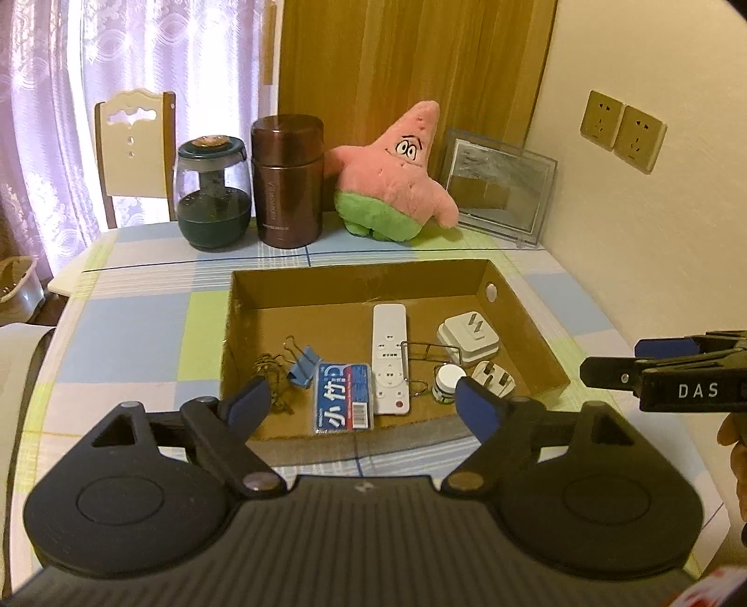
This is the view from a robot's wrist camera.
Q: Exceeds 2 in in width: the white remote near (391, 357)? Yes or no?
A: no
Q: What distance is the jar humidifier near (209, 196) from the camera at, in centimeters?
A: 46 cm
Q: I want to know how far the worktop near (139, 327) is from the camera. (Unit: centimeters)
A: 37 cm
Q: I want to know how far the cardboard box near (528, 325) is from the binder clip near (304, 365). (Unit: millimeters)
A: 257 mm
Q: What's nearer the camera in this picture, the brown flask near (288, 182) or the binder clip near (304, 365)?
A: the binder clip
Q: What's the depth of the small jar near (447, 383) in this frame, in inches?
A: 13 in
